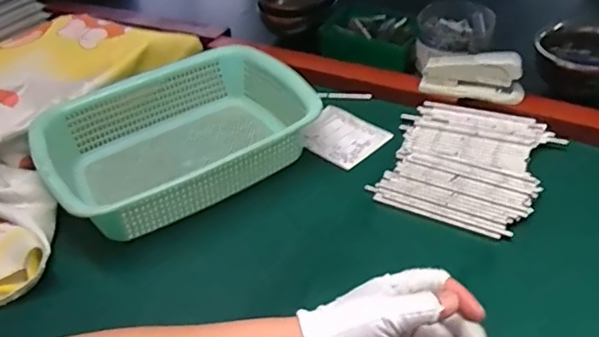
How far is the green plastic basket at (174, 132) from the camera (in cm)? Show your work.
Endpoints: (49, 191), (309, 84)
Physical span ≈ 33.6 cm
Apparent span = √((309 - 49)² + (191 - 84)²) = 281 px
Focal length ≈ 530 px
Distance = focal length × physical span / apparent span = 530 × 33.6 / 281 = 63.4 cm
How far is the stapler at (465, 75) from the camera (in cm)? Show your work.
Endpoints: (418, 88), (523, 88)
Physical span ≈ 13.3 cm
Apparent span = 523 - 418 = 105 px
Distance = focal length × physical span / apparent span = 530 × 13.3 / 105 = 67.1 cm
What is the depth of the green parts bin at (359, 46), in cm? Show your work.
Endpoints: (319, 27), (414, 46)
Physical span ≈ 14.7 cm
Apparent span = √((414 - 319)² + (46 - 27)²) = 97 px
Distance = focal length × physical span / apparent span = 530 × 14.7 / 97 = 80.3 cm
